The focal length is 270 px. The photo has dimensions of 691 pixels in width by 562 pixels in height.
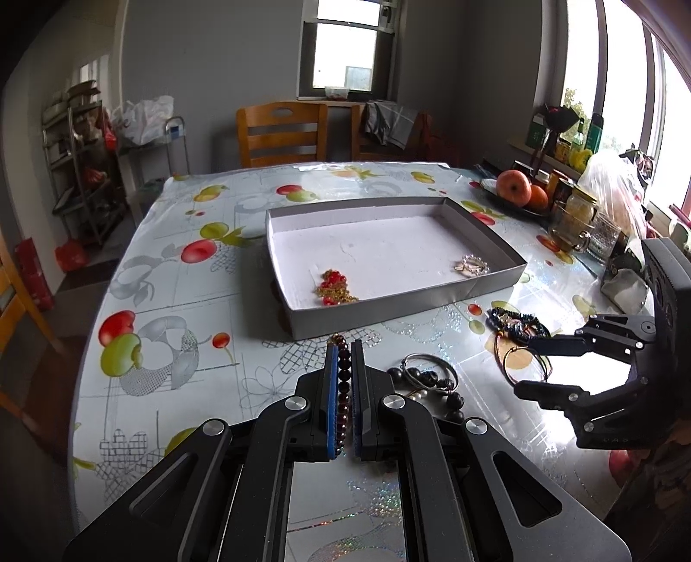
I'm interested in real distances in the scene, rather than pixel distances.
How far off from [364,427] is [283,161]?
1.290m

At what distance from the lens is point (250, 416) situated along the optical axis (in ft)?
0.552

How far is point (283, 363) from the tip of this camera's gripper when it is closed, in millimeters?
96

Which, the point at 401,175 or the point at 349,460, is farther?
the point at 401,175

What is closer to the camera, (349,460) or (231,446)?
(231,446)

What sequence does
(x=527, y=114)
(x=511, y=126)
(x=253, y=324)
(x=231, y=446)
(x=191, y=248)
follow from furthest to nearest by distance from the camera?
(x=511, y=126)
(x=527, y=114)
(x=191, y=248)
(x=253, y=324)
(x=231, y=446)

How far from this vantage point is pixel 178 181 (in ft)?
1.613

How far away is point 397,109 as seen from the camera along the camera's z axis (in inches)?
43.48

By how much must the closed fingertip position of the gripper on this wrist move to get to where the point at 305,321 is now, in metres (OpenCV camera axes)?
(-0.032, -0.006, 0.080)

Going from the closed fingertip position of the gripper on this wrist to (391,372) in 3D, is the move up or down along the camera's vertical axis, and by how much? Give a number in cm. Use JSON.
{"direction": "down", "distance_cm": 3.1}

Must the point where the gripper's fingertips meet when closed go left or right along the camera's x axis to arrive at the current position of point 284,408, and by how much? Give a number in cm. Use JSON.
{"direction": "left", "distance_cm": 1.8}

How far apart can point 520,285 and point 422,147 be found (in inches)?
45.90

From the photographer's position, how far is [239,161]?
119.1 cm

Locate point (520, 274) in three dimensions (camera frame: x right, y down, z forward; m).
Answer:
(0.228, -0.014, 0.293)

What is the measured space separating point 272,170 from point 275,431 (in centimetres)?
61.2

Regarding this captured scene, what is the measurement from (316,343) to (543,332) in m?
0.253

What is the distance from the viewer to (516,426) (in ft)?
0.541

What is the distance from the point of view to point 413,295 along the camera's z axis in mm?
232

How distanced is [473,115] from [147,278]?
1568 millimetres

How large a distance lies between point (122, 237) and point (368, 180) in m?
2.330

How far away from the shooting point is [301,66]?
3.337 feet

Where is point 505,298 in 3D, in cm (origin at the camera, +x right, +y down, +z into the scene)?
(19.8, 1.6, 28.9)

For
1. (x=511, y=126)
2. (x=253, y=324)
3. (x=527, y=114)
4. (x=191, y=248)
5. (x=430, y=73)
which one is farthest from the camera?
(x=430, y=73)

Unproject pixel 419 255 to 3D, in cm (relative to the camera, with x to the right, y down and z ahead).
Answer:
(9.7, -4.0, 33.7)

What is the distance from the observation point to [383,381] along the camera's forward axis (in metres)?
0.093

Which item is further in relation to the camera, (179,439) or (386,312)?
(386,312)

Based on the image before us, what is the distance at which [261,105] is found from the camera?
37.09 inches
